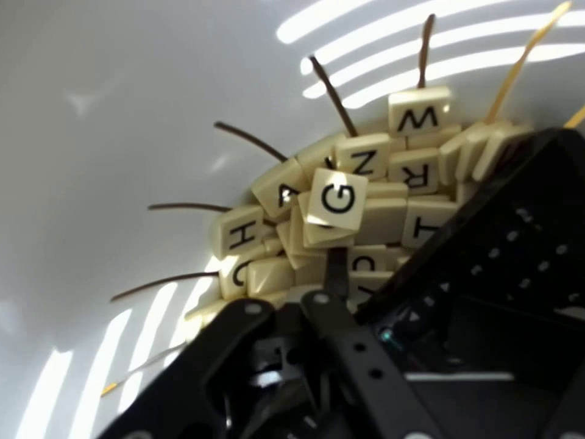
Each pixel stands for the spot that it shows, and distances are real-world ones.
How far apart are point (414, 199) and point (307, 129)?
44 millimetres

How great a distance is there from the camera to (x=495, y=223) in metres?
0.133

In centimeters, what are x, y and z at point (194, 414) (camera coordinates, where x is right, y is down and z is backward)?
(-1.8, 3.7, -8.5)

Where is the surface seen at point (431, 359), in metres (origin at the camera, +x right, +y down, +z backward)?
(0.044, 0.044, -0.139)

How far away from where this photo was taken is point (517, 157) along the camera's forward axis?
0.453 feet

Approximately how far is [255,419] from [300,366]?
1.7 cm

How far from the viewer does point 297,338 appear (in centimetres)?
11.7

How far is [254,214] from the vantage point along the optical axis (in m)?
0.158

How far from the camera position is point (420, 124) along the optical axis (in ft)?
0.485

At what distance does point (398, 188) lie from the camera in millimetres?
153

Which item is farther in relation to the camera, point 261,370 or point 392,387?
point 261,370

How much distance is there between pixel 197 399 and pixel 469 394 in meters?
0.055

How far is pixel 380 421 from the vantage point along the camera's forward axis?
7.3 centimetres

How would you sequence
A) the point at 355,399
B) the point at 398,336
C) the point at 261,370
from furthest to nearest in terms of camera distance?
1. the point at 398,336
2. the point at 261,370
3. the point at 355,399

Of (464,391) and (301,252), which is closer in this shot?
(464,391)

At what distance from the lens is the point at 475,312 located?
13.4cm
